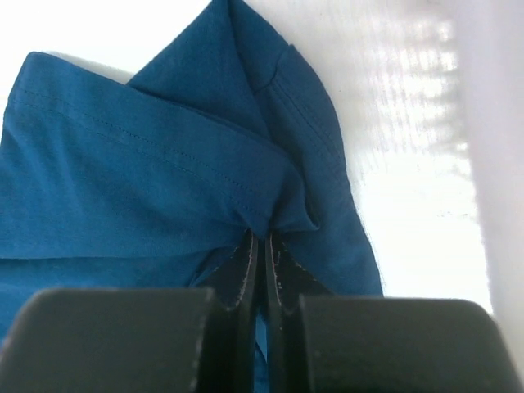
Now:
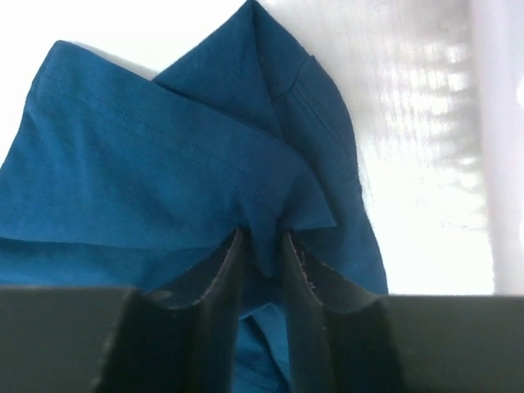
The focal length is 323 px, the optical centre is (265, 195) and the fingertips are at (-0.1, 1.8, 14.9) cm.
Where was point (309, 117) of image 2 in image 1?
[290, 111]
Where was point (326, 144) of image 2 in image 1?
[309, 140]
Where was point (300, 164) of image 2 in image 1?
[286, 163]
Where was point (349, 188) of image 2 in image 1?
[334, 186]
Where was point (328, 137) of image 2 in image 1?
[311, 132]
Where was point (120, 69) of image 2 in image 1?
[95, 75]
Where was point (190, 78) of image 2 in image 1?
[168, 78]
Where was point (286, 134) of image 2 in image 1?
[270, 130]
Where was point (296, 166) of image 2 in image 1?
[282, 165]
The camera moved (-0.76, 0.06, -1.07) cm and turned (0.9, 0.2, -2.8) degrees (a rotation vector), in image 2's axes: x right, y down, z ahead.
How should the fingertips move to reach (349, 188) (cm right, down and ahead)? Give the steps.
Match in image 1: (334, 186)
Lens distortion: too large to triangulate
Estimated depth ≈ 15.5 cm
Right of the camera = (x − centre x) × depth / focal length = (349 − 265) × 15.5 / 323 = 4.0 cm
Down from the camera = (y − centre y) × depth / focal length = (188 − 195) × 15.5 / 323 = -0.3 cm
From the fingertips = (right, down, depth) − fingertips = (4.0, -0.3, 15.5) − (-0.1, 1.8, 14.9) = (4.1, -2.1, 0.6) cm
Between the fingers? no
